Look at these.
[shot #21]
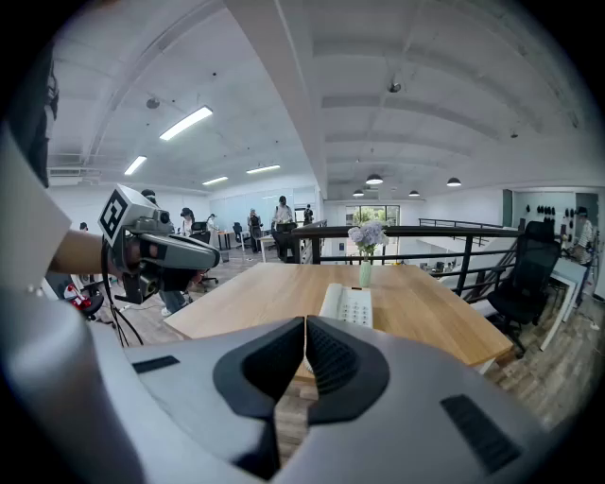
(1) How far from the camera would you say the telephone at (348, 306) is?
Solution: Roughly 1.4 feet.
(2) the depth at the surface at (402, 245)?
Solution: Roughly 17.0 feet.
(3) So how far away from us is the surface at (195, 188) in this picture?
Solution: Roughly 15.8 feet.
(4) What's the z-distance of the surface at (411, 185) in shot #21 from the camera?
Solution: Roughly 17.5 feet.
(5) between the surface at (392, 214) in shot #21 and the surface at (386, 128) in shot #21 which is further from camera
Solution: The surface at (392, 214) in shot #21.
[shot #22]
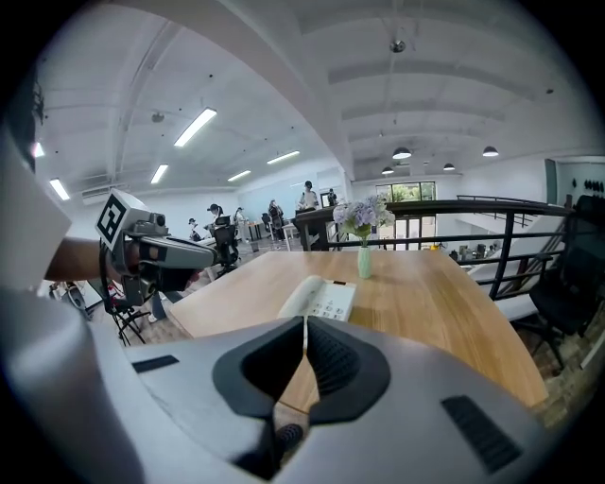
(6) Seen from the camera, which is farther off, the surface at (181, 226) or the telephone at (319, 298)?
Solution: The surface at (181, 226).
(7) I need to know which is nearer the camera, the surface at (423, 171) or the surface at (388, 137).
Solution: The surface at (388, 137).
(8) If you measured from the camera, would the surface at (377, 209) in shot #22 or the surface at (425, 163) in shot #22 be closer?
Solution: The surface at (377, 209) in shot #22.
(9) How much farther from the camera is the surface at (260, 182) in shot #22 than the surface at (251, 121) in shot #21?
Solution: 9.9 feet.
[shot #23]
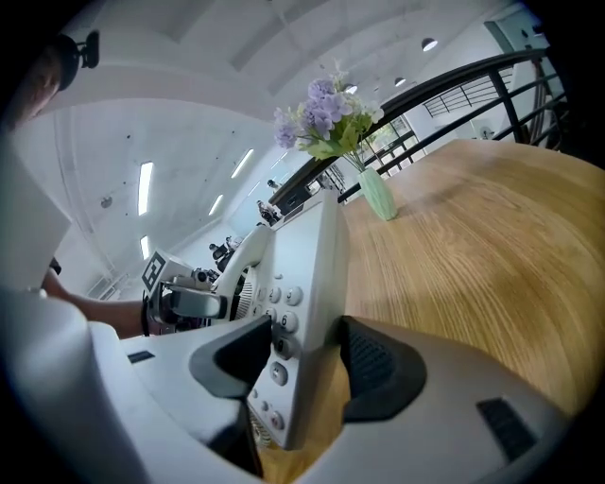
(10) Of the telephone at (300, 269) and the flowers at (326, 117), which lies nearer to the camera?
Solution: The telephone.
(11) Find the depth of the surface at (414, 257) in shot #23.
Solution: Roughly 0.6 feet.
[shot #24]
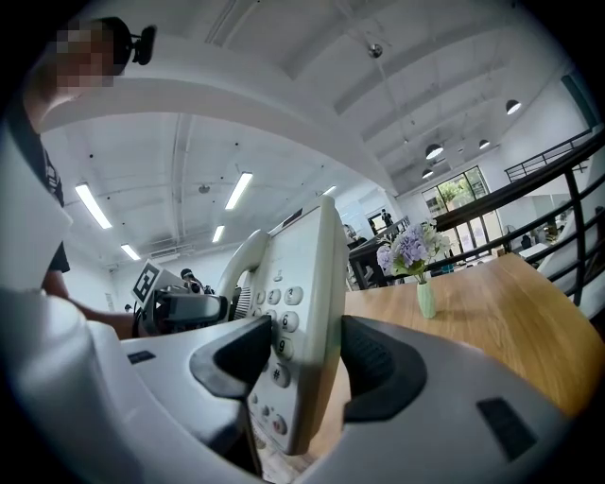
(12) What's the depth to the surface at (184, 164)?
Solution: Roughly 6.8 feet.
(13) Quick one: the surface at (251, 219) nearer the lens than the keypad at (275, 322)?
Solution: No.
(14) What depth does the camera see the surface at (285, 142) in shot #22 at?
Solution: Roughly 13.2 feet.
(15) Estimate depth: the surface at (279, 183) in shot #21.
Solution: Roughly 17.6 feet.
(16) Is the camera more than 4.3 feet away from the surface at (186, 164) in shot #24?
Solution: Yes.
